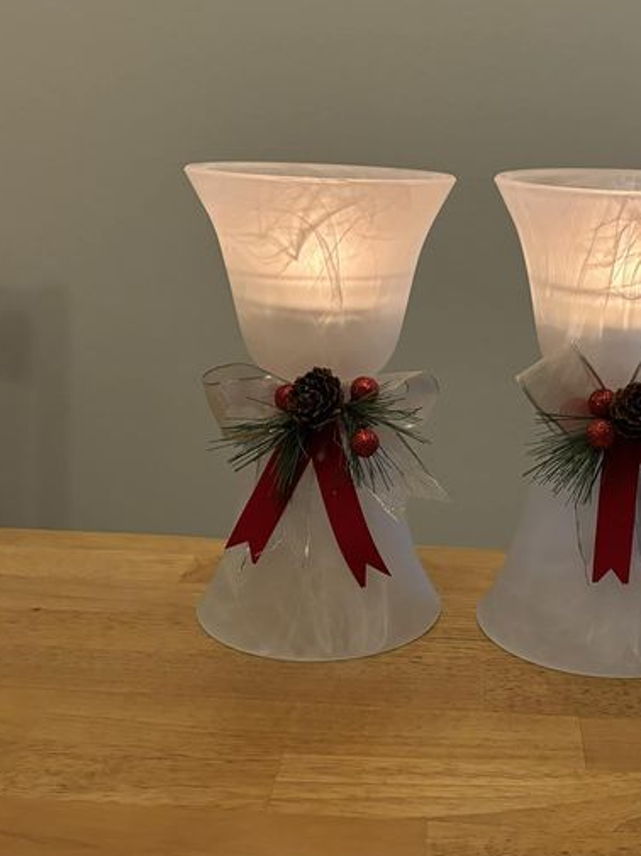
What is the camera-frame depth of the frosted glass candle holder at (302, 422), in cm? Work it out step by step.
Edge pixels: (318, 165), (318, 660)
Real size parallel to the image plane ~ 28.8 cm
Size in pixels = 660 - 165 = 495 px
Focal length ~ 1070 px
Depth = focal length * real size / size in pixels = 1070 * 28.8 / 495 = 62.3 cm
